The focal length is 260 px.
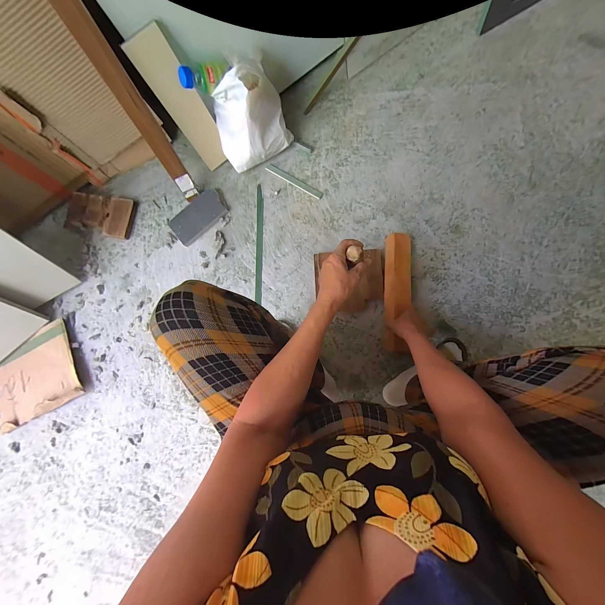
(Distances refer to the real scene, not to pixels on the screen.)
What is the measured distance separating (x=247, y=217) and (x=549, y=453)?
777 mm

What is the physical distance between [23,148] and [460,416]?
1096 millimetres

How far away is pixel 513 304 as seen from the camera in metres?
0.664

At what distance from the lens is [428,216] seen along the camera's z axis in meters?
0.710

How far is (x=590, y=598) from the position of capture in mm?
139

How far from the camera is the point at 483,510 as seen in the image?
19.6 centimetres

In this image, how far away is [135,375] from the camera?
72.9cm

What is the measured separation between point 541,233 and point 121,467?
4.182ft

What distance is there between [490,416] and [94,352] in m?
0.931

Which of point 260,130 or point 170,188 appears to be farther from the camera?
point 170,188

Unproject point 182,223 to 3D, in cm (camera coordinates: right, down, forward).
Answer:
(-35.4, -23.3, 75.4)

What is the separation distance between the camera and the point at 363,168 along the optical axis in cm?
74.1

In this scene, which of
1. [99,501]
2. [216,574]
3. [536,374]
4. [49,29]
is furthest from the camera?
[99,501]

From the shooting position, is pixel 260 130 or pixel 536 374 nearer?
pixel 536 374

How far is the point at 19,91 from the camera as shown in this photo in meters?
0.567

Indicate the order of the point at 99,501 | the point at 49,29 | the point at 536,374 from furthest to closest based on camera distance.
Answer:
the point at 99,501 → the point at 49,29 → the point at 536,374

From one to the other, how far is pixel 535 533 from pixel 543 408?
0.199 metres

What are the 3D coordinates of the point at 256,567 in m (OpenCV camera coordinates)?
(-0.031, 0.179, 0.173)

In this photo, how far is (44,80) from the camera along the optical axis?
577 mm

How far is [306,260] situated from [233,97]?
426mm

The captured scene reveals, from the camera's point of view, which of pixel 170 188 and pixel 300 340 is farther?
pixel 170 188

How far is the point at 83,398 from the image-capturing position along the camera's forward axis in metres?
0.719

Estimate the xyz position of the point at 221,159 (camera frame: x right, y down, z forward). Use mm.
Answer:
(-239, -423, 757)
